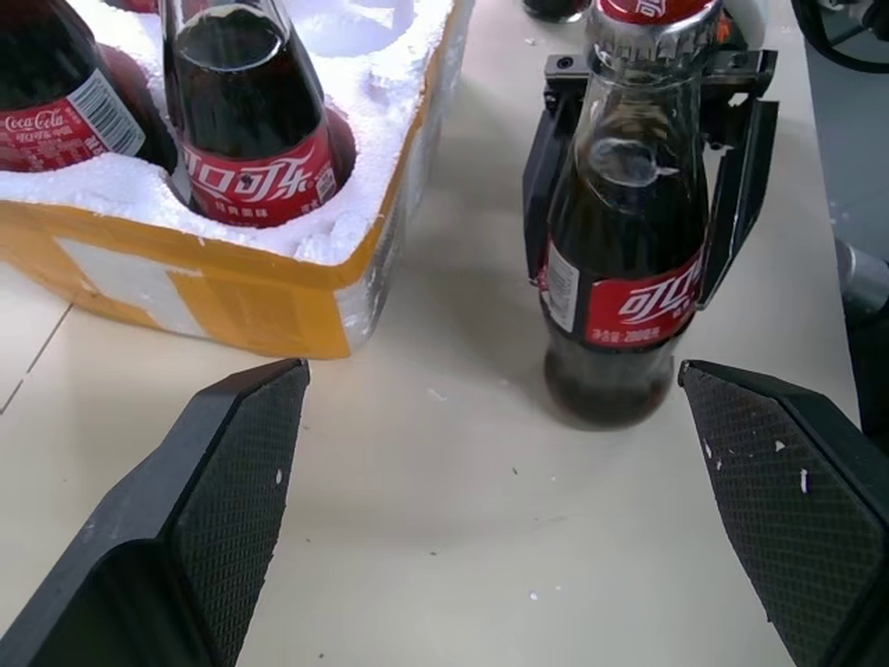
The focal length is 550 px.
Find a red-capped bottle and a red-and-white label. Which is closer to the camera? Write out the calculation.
Red-capped bottle: at (245, 96), depth: about 15.0 cm
Red-and-white label: at (242, 193), depth: about 17.2 cm
Depths: 15.0 < 17.2
Answer: red-capped bottle
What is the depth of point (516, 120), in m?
0.334
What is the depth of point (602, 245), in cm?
16.1
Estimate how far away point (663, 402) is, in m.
0.256
